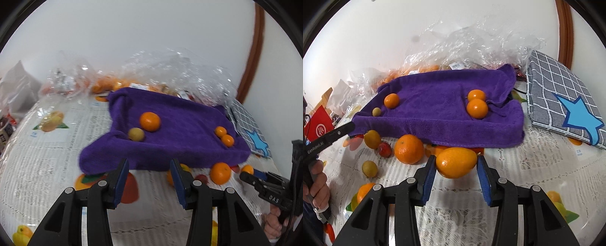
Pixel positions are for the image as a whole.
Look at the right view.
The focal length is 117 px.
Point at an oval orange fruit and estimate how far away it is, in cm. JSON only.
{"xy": [456, 162], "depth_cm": 10.0}
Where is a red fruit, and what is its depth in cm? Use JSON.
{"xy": [385, 149], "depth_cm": 15.3}
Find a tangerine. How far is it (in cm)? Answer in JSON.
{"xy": [391, 100], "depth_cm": 23.9}
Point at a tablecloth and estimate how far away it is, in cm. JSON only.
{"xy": [539, 170], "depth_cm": 11.5}
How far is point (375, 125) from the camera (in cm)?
18.1
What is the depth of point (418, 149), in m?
0.139
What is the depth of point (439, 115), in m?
0.207
